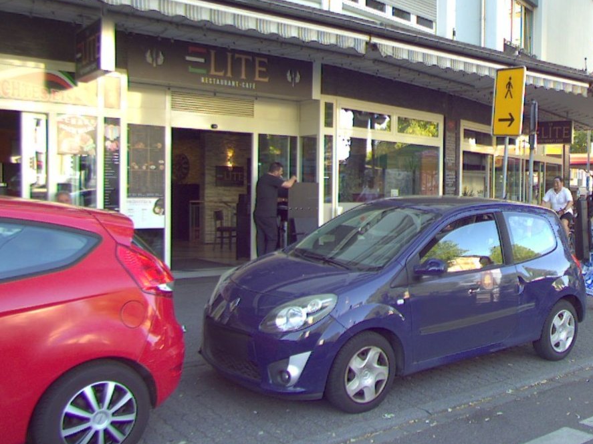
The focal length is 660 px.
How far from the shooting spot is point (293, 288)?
4.76 meters

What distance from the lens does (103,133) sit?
9563 millimetres

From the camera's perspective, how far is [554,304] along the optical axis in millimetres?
5852

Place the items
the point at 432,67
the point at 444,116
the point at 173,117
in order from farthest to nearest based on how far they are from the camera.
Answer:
the point at 444,116 > the point at 432,67 > the point at 173,117

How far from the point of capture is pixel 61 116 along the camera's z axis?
937 centimetres

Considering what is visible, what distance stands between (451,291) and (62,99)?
6.31 m

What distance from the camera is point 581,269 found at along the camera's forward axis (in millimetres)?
6109

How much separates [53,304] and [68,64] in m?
6.29

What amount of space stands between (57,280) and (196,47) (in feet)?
22.9

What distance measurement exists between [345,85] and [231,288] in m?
7.22

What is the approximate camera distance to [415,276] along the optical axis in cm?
488

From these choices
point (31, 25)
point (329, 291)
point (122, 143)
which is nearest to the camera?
point (329, 291)

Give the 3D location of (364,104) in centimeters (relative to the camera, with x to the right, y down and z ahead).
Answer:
(123, -205, 1196)

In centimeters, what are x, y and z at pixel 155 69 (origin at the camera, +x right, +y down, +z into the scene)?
(-194, -208, 986)

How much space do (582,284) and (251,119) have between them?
6.86 m

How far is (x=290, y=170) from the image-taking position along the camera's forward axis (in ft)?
39.3

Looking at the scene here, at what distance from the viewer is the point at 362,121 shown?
12.5 m

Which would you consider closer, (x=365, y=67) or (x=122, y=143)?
(x=122, y=143)

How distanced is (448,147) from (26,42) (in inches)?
319

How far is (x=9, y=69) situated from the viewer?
900 cm

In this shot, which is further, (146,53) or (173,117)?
(173,117)

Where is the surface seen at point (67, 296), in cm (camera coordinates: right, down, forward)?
(-118, 38, 382)

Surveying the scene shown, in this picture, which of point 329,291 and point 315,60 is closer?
point 329,291
